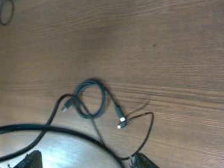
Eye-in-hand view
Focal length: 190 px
end effector to the coil near (92, 100) axial - 317 millimeters
the coil near (92, 100) lateral displacement - right by 5 millimeters
